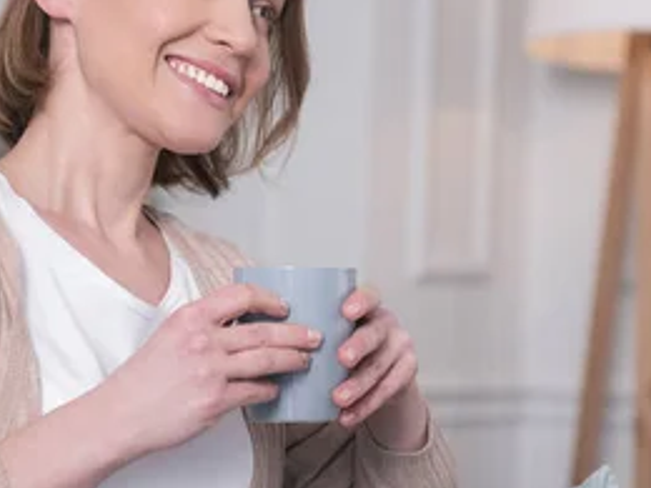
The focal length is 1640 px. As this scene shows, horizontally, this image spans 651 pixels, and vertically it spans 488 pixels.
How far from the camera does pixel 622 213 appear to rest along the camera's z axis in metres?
2.88

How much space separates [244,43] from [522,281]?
204cm

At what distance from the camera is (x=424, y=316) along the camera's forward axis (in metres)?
3.06

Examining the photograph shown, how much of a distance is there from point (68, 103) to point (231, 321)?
0.38m

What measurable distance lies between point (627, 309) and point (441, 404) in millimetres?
411

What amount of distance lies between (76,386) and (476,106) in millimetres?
1991

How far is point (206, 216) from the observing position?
10.6 ft

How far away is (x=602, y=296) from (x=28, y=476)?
1902 mm

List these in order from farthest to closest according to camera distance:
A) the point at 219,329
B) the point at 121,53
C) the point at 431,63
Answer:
the point at 431,63 > the point at 121,53 > the point at 219,329

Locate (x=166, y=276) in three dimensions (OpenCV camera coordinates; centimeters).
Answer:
(-14, 3, 144)

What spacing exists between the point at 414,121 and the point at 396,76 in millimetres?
94

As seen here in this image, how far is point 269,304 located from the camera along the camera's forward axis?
109 centimetres

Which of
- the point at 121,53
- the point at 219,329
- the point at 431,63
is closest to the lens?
the point at 219,329

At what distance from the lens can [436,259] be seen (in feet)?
10.1

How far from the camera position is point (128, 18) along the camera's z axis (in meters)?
1.33

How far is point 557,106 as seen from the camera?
3245mm

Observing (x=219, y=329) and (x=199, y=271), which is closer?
(x=219, y=329)

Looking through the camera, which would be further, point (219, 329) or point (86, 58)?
point (86, 58)

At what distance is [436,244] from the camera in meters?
3.10

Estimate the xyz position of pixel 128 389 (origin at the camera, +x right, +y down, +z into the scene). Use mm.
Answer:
(-131, 97, 1096)

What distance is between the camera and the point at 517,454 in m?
3.26

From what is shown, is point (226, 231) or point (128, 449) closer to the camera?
point (128, 449)

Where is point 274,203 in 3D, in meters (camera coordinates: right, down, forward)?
(-0.09, -0.07, 3.03)
